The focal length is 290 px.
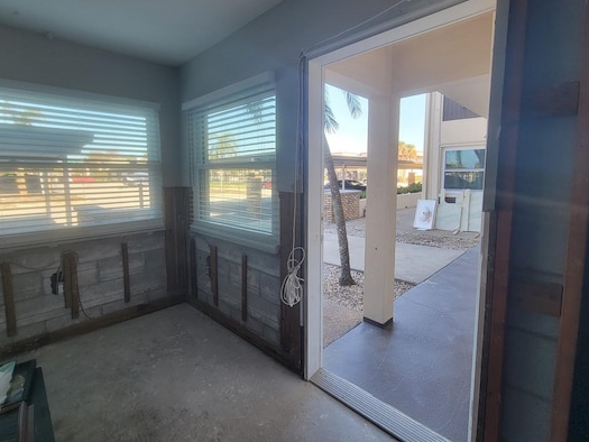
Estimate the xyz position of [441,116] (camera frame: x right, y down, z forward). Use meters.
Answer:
(4.17, -3.06, 8.33)

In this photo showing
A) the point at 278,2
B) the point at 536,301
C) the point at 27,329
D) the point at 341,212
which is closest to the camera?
the point at 536,301

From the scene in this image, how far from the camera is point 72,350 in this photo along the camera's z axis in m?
2.27

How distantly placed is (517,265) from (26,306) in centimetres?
319

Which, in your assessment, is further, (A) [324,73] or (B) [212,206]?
(B) [212,206]

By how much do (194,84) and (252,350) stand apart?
2.48 m

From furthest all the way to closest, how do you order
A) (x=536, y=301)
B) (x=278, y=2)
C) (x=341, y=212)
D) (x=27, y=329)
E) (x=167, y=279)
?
(x=341, y=212) > (x=167, y=279) > (x=27, y=329) > (x=278, y=2) > (x=536, y=301)

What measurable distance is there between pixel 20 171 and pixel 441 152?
916 cm

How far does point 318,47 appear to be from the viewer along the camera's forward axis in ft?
5.48

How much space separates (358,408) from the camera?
5.99ft

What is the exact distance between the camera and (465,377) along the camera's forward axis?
2176 millimetres

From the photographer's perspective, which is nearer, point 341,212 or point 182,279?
point 182,279

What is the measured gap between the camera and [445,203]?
8.04 m

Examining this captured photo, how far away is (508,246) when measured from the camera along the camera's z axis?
0.85 m

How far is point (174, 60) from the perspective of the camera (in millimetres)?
2622

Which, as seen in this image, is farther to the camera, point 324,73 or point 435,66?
point 435,66

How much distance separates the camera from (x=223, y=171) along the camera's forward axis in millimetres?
2593

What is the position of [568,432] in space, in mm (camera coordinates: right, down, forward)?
(695, 536, 824)

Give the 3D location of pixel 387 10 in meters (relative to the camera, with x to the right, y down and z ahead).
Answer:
(0.46, -1.05, 1.39)

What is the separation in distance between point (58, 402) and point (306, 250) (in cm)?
182

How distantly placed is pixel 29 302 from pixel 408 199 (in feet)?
38.8

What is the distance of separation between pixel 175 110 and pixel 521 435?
3.28 m

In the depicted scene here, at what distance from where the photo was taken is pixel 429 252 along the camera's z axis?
5525mm
